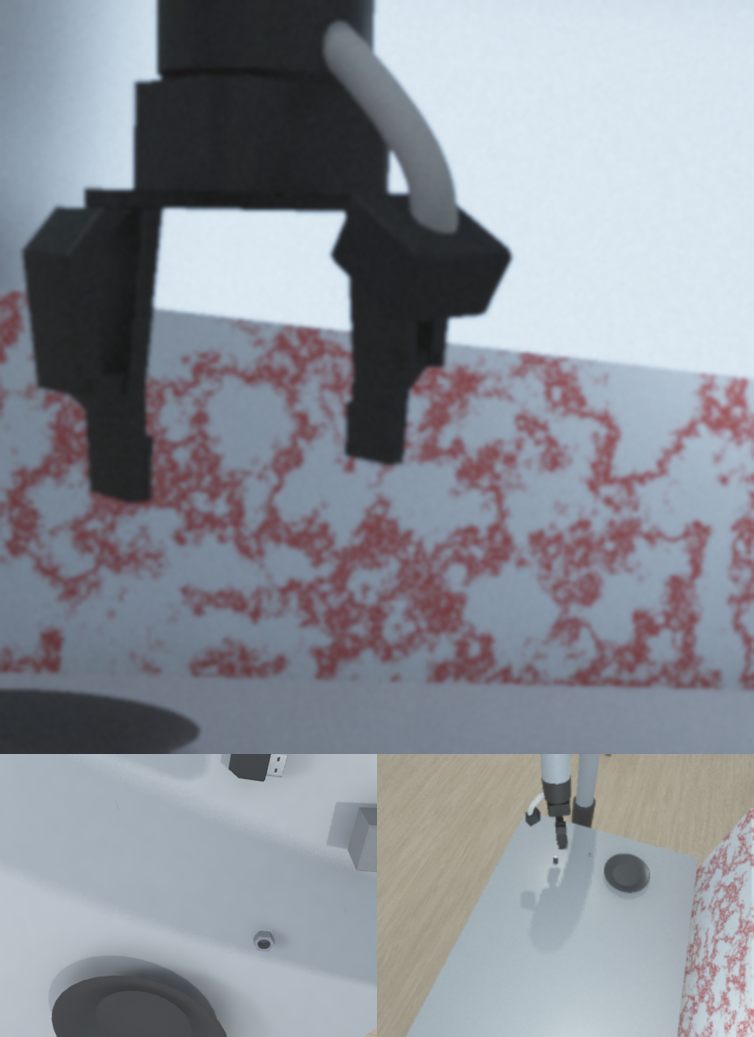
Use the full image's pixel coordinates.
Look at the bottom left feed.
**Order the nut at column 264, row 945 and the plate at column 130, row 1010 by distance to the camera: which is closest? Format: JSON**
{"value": "nut"}

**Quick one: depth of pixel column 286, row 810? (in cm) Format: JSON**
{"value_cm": 21.9}

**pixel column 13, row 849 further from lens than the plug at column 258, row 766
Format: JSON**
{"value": true}

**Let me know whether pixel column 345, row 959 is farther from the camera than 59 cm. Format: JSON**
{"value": false}

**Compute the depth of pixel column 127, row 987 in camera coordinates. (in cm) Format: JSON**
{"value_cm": 31.2}

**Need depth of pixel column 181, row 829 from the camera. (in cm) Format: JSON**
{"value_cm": 23.5}

